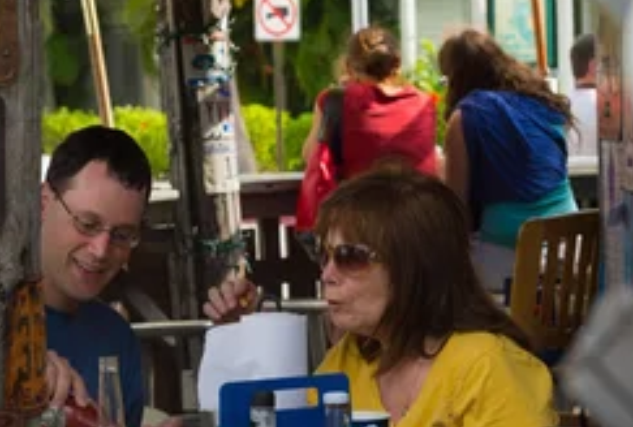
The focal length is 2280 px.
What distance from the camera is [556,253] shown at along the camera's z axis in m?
6.72

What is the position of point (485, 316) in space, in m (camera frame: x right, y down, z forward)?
(0.33, 0.20, 4.45)

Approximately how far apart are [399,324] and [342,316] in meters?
0.11

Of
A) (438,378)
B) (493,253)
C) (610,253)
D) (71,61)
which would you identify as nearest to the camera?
(438,378)

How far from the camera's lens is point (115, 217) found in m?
5.00

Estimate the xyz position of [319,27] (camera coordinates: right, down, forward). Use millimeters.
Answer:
(39, -2743, 33705)

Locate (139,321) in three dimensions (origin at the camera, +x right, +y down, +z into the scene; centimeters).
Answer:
(-66, 40, 851)

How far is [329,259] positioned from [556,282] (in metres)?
2.36

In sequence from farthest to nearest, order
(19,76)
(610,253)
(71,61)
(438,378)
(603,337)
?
(71,61), (610,253), (438,378), (19,76), (603,337)

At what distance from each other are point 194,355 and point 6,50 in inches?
173

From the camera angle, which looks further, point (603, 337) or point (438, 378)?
point (438, 378)

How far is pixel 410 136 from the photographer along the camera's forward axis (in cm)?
943

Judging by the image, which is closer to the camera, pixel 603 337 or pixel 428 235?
pixel 603 337

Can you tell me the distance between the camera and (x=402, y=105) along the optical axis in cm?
943

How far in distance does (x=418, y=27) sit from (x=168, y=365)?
1246 inches

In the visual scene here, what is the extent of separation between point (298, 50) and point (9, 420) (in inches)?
1161

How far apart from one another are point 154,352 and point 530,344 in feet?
11.0

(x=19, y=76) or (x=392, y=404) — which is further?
(x=392, y=404)

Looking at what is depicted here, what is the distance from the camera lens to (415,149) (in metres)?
9.46

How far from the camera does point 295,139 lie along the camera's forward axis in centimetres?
2561

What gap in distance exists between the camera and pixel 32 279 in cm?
357

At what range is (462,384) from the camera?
426cm

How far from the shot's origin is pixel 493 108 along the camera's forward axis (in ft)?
26.2
